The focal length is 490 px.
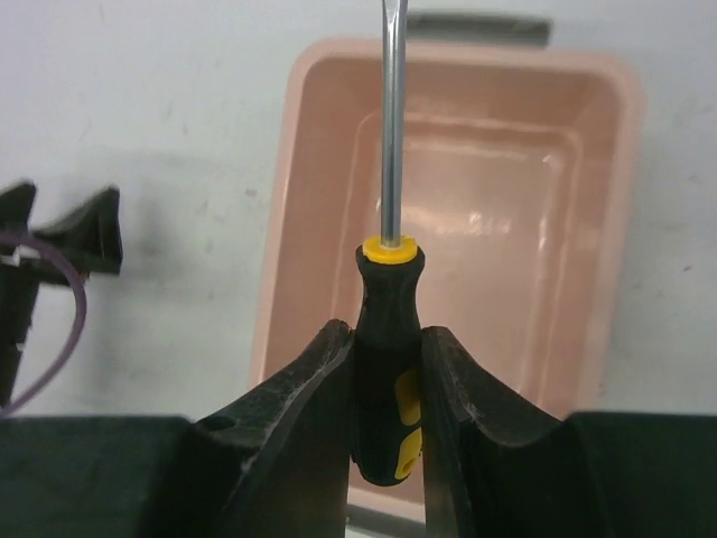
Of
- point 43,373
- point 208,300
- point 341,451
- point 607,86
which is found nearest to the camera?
point 341,451

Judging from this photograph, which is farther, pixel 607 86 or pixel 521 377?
pixel 521 377

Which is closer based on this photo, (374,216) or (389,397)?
(389,397)

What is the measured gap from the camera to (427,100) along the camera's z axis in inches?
14.45

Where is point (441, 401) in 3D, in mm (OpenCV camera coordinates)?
(15, 24, 87)

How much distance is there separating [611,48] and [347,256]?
28.6cm

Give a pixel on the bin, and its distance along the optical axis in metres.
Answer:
(598, 212), 0.298 metres

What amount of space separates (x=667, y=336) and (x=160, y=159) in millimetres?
495

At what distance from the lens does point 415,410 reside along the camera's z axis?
0.132 m

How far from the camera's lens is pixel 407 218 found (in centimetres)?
43.3

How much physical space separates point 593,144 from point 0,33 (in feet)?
1.950

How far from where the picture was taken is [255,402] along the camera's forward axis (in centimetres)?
8.3

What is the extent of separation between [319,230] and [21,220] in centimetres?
26.8

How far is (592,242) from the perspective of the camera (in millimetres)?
303

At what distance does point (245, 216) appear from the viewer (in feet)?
1.576

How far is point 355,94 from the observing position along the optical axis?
1.183 ft

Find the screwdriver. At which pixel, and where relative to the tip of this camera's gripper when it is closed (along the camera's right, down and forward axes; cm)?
(389,325), offset (-0.2, -0.4, -2.7)

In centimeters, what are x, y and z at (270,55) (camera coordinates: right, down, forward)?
(-8.3, -20.4, 47.2)

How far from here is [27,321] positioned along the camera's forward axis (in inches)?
16.34
